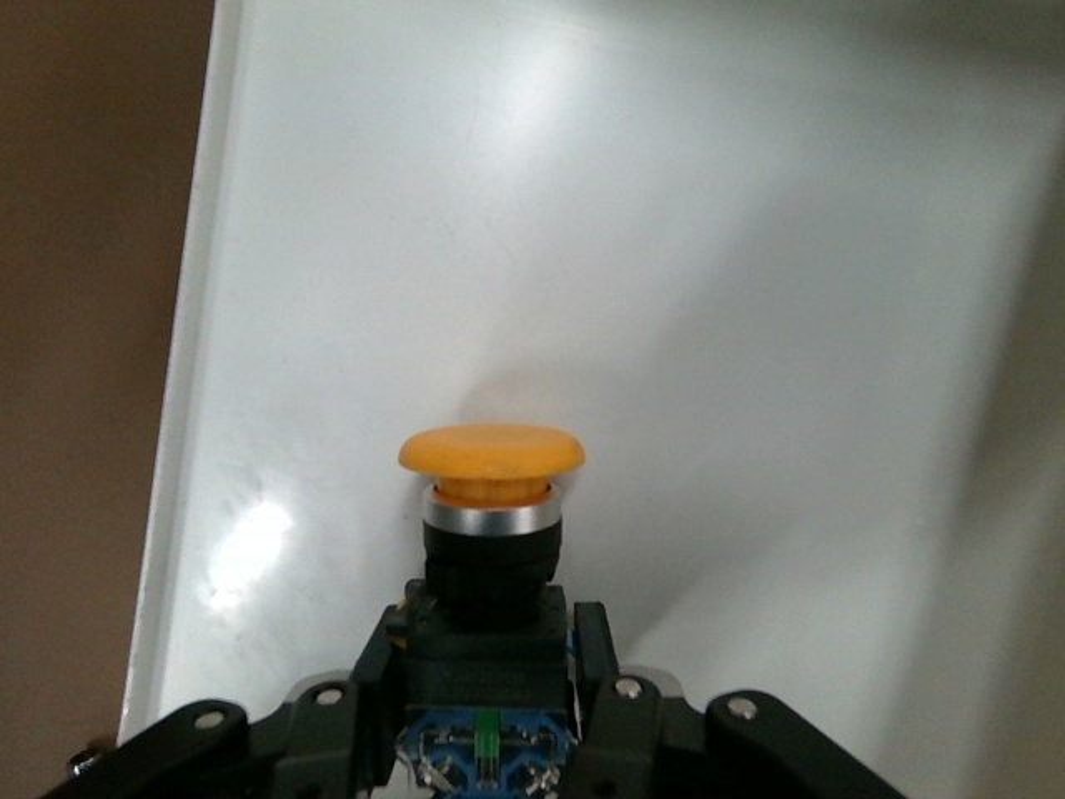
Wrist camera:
| longest extent of the yellow cap | 4 cm. |
| the yellow cap camera distance | 13 cm. |
